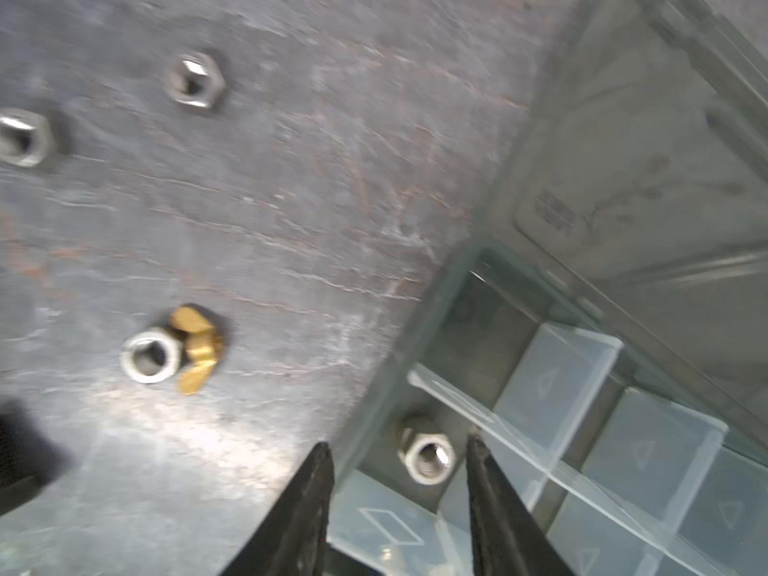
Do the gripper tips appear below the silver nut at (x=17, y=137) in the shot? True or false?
true
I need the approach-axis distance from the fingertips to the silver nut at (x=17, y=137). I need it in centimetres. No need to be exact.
approx. 10 cm
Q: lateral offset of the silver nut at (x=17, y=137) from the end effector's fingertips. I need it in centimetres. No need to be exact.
18 cm to the left
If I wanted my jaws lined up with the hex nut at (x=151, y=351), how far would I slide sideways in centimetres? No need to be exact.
13 cm to the left
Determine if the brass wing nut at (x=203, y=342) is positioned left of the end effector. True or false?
true
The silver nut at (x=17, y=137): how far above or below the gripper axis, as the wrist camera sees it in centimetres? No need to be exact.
8 cm up
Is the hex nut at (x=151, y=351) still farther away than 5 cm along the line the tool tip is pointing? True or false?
true
